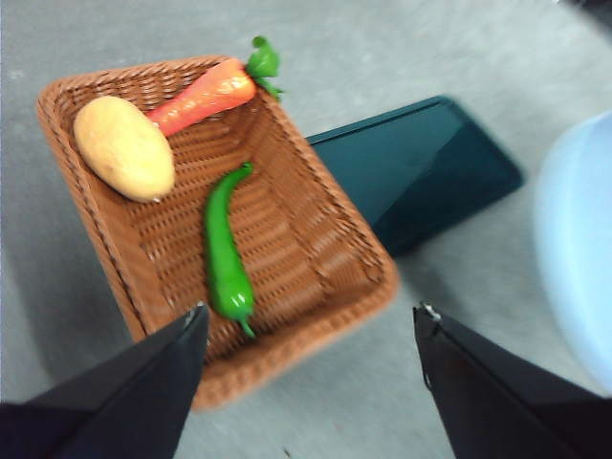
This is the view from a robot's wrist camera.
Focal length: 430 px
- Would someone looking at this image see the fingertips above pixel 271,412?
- Yes.
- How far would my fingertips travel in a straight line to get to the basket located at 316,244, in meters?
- Looks like 0.259 metres.
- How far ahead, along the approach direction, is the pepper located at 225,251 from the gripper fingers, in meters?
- Around 0.203 metres forward.
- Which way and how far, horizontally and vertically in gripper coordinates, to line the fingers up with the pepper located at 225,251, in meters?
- Move the gripper 0.070 metres left and 0.065 metres down.
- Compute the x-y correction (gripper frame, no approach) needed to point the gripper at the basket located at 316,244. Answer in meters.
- You'd move 0.002 metres right and 0.077 metres down.
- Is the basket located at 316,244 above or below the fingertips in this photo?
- In the photo, the basket located at 316,244 is above the fingertips.
